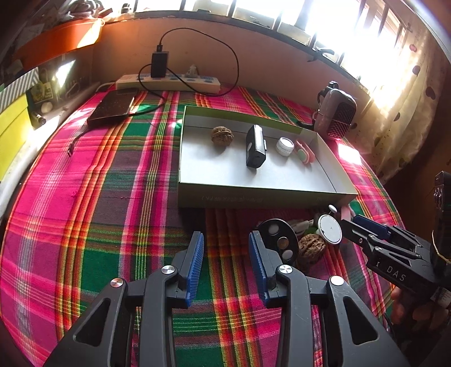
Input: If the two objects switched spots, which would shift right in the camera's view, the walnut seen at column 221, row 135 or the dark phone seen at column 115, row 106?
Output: The dark phone
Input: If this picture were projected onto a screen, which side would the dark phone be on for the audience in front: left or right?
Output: Left
